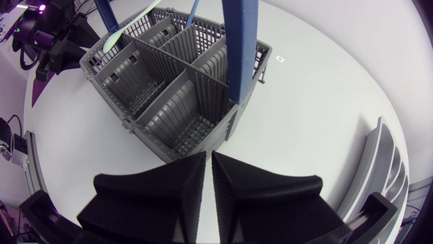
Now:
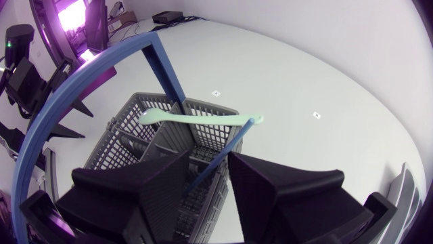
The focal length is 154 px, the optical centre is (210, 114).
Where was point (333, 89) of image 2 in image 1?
[300, 39]
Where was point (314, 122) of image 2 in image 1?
[279, 66]
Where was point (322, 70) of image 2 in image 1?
[289, 22]
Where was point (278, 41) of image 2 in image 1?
out of view
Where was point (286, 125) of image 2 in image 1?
hidden
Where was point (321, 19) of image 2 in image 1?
out of view
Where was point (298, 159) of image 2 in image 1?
[261, 99]
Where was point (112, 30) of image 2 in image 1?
[80, 4]
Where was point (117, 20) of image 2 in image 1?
out of view
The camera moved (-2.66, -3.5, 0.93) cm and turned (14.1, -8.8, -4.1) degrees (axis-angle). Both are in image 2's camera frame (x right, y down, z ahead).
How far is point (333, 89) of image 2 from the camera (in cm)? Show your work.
Match in image 1: (300, 39)
Lens distortion: too large to triangulate
Depth by eye ≈ 31.5 cm
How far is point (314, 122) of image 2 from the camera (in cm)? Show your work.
Match in image 1: (279, 66)
Lens distortion: too large to triangulate
Depth by eye ≈ 26.6 cm
